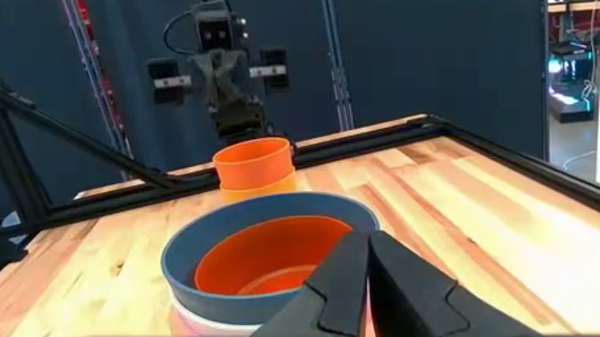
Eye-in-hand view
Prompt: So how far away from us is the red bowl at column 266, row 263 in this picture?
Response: Approx. 35.3 cm.

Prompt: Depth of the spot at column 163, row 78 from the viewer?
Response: Approx. 60.0 cm.

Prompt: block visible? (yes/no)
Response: No.

